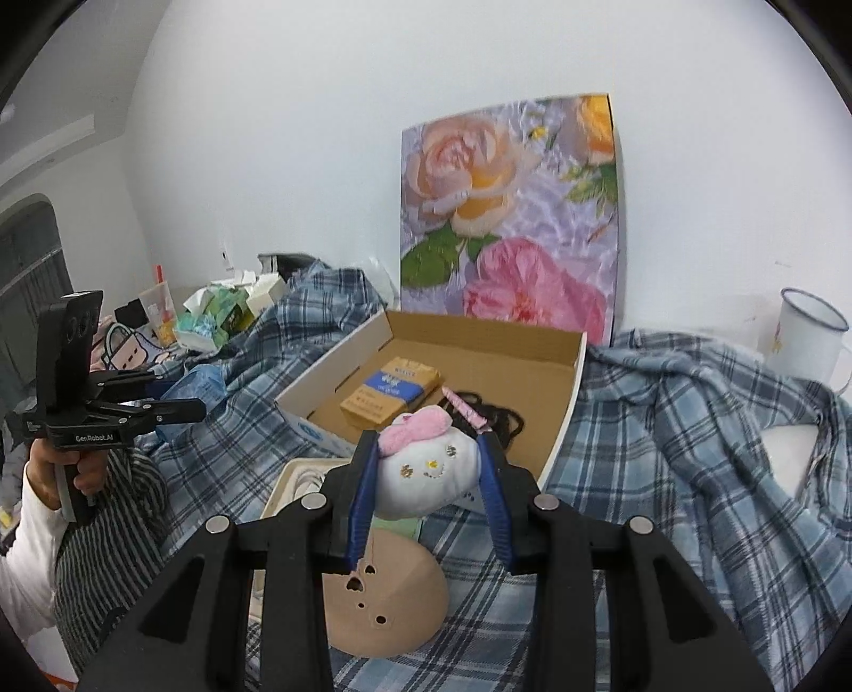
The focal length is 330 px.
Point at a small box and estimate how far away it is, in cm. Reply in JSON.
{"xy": [394, 390], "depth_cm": 29.6}
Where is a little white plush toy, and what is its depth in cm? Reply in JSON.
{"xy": [430, 462], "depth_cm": 10.4}
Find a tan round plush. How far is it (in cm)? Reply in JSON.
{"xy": [383, 611], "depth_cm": 12.2}
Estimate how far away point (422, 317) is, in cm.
37.2
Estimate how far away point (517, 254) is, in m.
0.35
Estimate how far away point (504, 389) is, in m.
0.30
